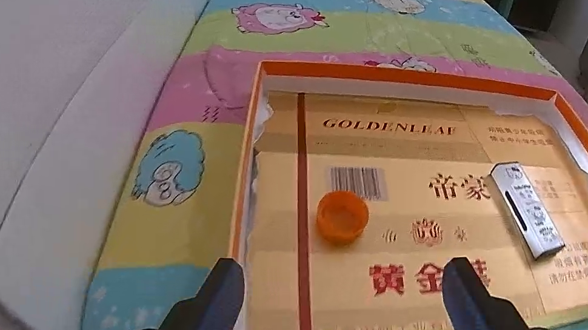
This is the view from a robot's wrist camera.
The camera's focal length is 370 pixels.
breadth of the orange cap at (341,212): 0.030 metres
depth of the orange cap at (341,212): 0.220 metres
